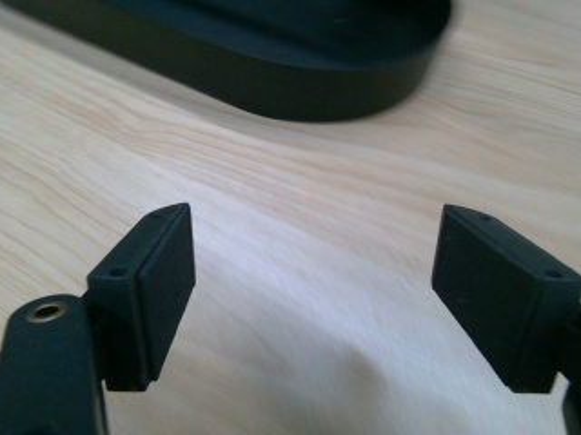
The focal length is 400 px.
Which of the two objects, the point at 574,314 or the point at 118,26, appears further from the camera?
the point at 118,26

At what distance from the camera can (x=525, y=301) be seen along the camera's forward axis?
7.0cm

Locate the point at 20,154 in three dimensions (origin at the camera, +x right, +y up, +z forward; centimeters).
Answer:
(-11.1, 2.6, 15.9)

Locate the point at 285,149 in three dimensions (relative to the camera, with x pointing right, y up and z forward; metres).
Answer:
(-0.002, 0.030, 0.174)

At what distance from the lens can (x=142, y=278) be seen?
0.07 metres

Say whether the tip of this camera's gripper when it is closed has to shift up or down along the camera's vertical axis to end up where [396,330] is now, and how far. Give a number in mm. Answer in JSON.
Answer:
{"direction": "down", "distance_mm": 31}

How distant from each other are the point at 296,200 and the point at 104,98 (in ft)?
0.34

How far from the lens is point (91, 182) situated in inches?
6.09

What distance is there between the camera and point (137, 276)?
68 mm

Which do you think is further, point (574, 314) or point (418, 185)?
point (418, 185)

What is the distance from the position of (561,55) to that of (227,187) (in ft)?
0.74

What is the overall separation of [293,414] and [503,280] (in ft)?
0.24

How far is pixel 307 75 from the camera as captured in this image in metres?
0.16

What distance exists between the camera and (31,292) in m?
0.13

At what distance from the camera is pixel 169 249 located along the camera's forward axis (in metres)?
0.08

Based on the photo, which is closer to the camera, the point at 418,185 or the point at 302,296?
the point at 302,296

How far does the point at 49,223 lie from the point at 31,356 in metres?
0.10

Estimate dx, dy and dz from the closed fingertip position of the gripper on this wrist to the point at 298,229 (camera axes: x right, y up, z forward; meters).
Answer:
(-0.003, 0.002, 0.039)

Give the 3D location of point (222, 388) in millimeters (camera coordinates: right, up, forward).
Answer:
(-20, -51, 116)

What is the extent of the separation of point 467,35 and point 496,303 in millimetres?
223

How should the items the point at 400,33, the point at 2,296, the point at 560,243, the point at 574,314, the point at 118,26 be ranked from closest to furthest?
1. the point at 574,314
2. the point at 2,296
3. the point at 560,243
4. the point at 118,26
5. the point at 400,33

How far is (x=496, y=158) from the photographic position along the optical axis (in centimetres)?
18.4

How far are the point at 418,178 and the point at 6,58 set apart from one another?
20.9 cm

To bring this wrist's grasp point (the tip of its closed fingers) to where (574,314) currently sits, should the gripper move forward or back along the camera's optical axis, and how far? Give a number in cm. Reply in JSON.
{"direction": "back", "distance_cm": 4.4}

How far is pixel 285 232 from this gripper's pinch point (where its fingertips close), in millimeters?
38

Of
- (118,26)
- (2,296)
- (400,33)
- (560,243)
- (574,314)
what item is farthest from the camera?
(400,33)

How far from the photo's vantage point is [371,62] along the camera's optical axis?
0.21 metres
